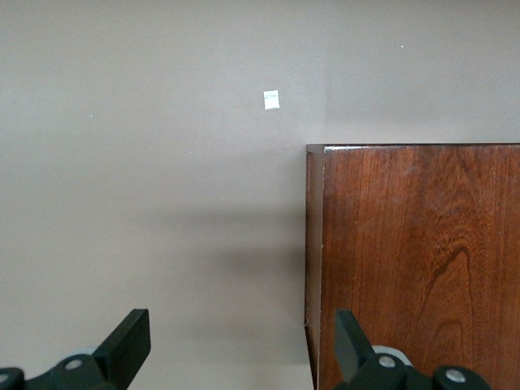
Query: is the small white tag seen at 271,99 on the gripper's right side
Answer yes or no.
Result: Yes.
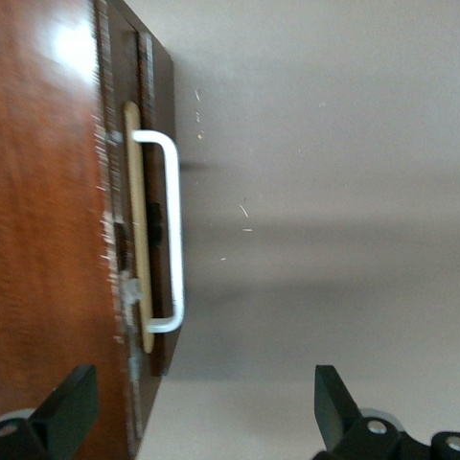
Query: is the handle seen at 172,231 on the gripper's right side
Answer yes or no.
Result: No.
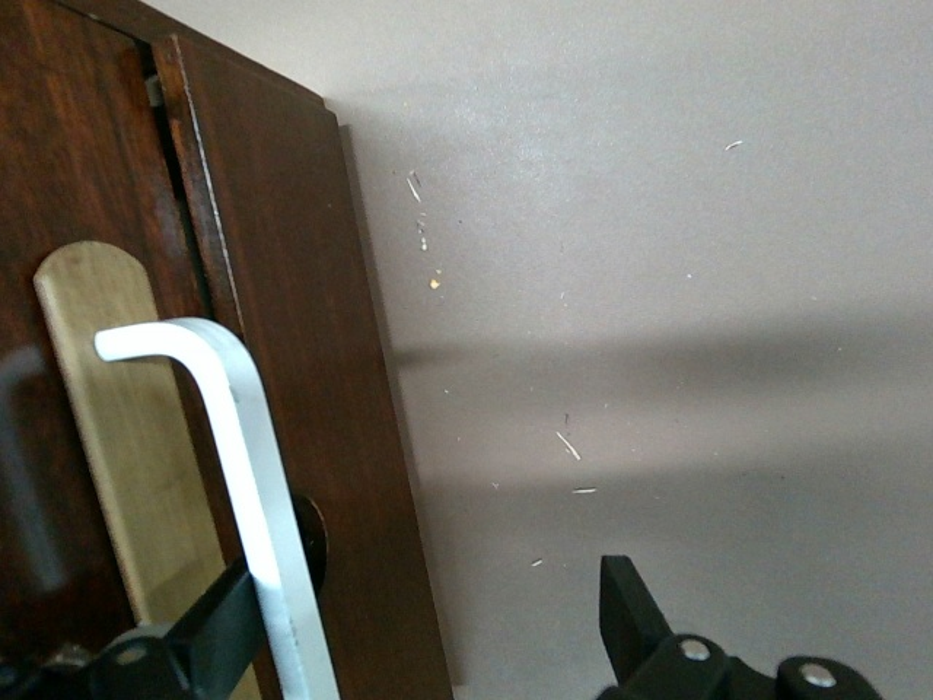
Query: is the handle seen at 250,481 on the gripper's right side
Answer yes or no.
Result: No.
